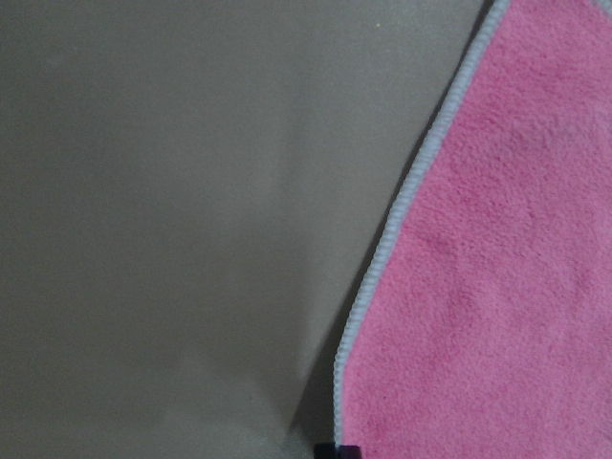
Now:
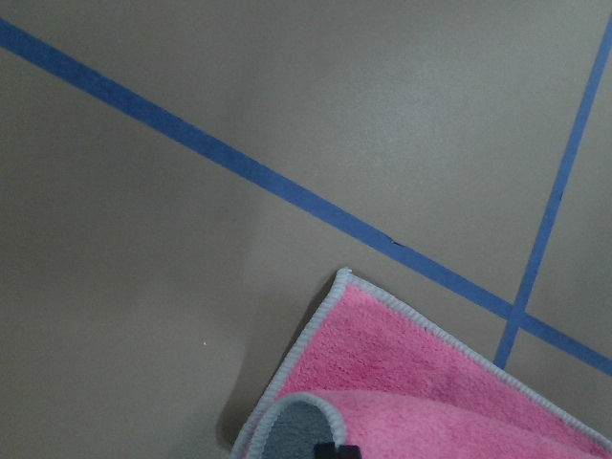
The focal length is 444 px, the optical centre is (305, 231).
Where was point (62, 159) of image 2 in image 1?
out of view
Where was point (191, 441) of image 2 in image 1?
[376, 155]
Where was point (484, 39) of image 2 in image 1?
out of view
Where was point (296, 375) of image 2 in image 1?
[487, 76]
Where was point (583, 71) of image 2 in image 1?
out of view
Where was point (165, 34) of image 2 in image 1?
out of view
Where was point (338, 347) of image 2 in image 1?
[530, 47]
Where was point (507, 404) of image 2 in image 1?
out of view
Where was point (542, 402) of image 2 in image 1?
out of view
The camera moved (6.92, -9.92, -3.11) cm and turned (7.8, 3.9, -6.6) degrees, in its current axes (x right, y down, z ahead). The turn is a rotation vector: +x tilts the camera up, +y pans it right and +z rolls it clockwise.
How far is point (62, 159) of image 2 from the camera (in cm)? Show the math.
Same point in image 1: out of view, so can't triangulate
Depth by eye ≈ 18.6 cm
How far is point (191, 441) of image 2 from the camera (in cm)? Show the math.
Same point in image 1: (376, 155)
Lens distortion: small
With the camera's turn undone = (376, 155) rotated by (-7.8, -3.9, 6.6) degrees = (349, 223)
Parallax in y = 223 − 441 = -218 px
Pixels from centre = 223 − 231 = -8 px
Depth = (focal length × move down − pixels from centre × move ahead) / parallax = (444 × (-9.92) − (-8) × (-3.11)) / (-218) = (-4404.48 − 24.88) / (-218) = -4429.36 / (-218) = 20.3 cm
